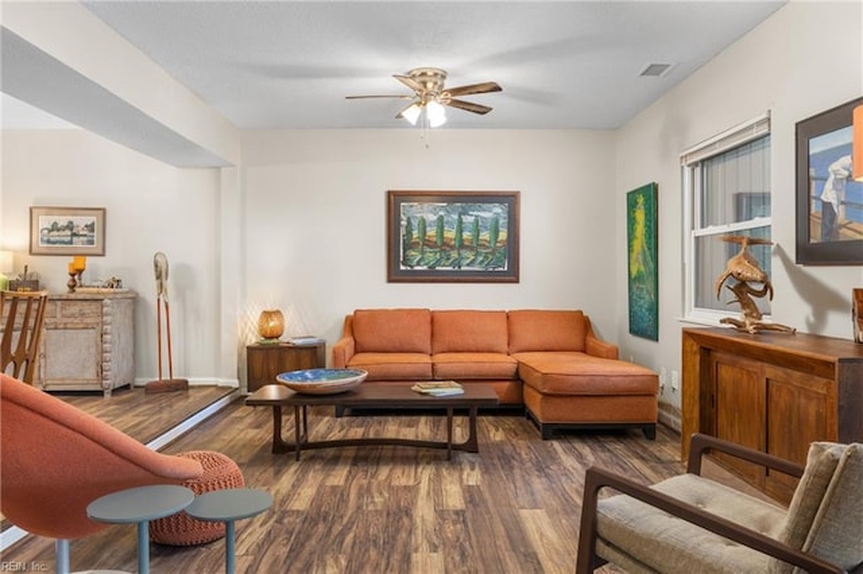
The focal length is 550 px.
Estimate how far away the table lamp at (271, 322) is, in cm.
522.7
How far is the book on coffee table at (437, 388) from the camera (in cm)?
360.7
